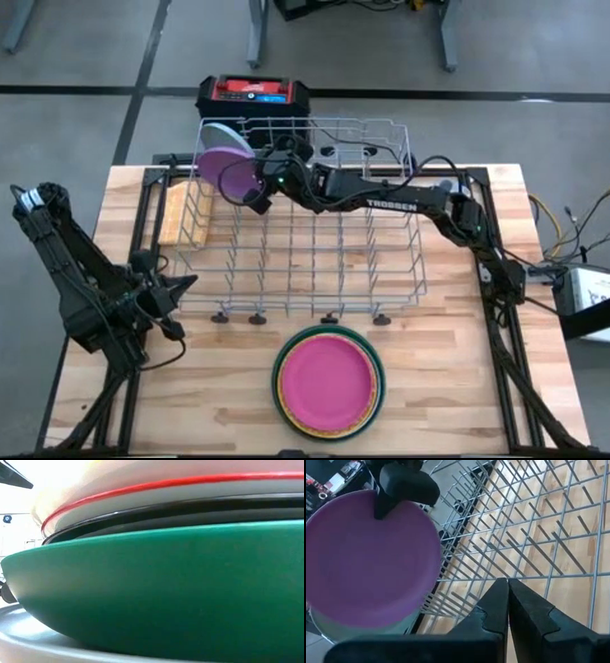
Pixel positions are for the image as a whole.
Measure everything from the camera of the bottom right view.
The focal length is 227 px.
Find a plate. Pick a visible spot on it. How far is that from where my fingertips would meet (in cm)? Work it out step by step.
Where the fingertips would meet: pixel (508, 587), depth ≈ 11.0 cm
Plate: pixel (367, 560), depth ≈ 34.4 cm
Forward = object depth − fingertip depth = 34.4 − 11.0 = 23.4 cm
Right of the fingertips ≈ -19.3 cm
Down from the fingertips ≈ 0.1 cm
Total distance = √(forward² + right² + down²) = √(23.4² + (-19.3)² + 0.1²) = 30.3 cm
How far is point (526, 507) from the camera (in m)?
0.517
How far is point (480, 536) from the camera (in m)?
0.553
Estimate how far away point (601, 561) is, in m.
0.335
